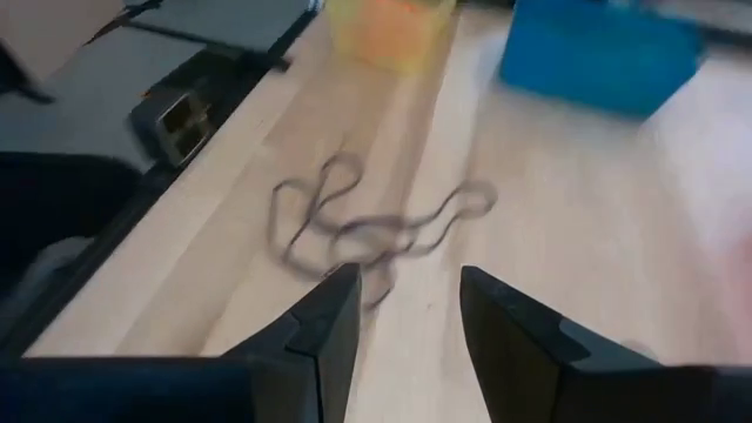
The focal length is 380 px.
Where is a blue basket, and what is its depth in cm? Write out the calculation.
Pixel: (599, 54)
Edges: (510, 32), (691, 77)
Apparent span = √((691 - 510)² + (77 - 32)²) = 187 px
True span ≈ 17.8 cm
Depth = focal length · true span / apparent span = 380 · 17.8 / 187 = 36.2 cm
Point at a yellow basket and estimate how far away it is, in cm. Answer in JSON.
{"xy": [384, 29], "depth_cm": 40.5}
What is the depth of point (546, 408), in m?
0.06
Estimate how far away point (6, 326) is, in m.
0.22
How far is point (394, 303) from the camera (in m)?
0.25
